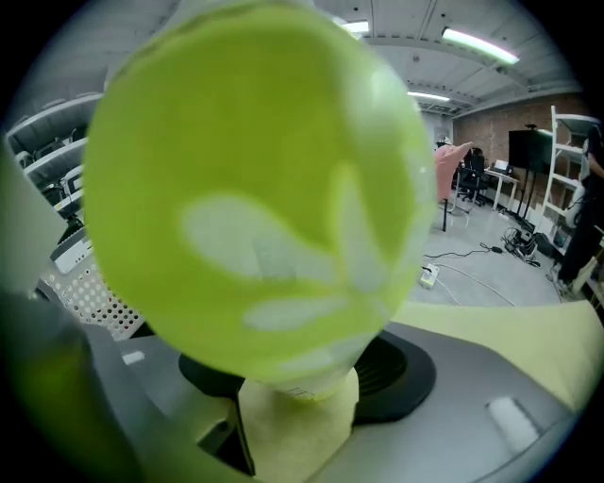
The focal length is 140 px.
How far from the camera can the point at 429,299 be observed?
1.835 ft

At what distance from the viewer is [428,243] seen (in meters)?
0.934
